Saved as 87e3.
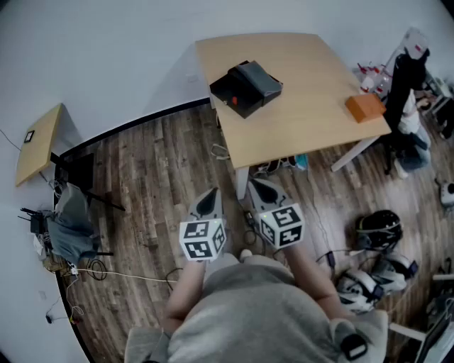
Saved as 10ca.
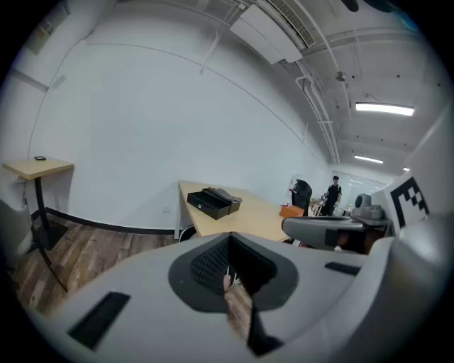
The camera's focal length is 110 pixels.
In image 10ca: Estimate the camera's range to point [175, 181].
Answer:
Looks like 42.8 inches.
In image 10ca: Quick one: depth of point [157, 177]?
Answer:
Looks like 38.9 inches.
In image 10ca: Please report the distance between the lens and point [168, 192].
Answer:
I'd say 42.3 inches.
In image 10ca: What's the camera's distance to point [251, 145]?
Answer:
Around 57.0 inches.
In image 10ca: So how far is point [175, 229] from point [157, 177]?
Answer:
Estimated: 25.5 inches.
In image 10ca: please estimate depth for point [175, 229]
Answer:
Looks like 45.6 inches.
